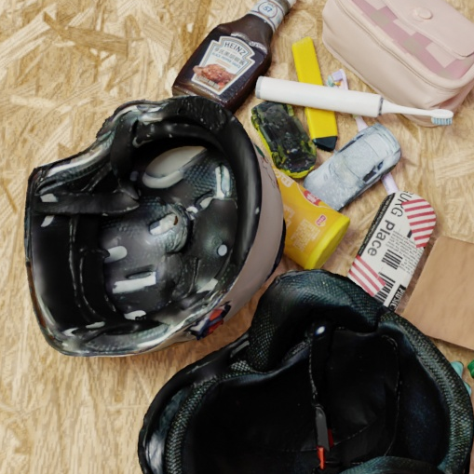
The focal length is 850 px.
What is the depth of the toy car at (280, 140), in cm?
94.9
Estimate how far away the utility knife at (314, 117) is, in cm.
98.7
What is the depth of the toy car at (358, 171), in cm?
93.1
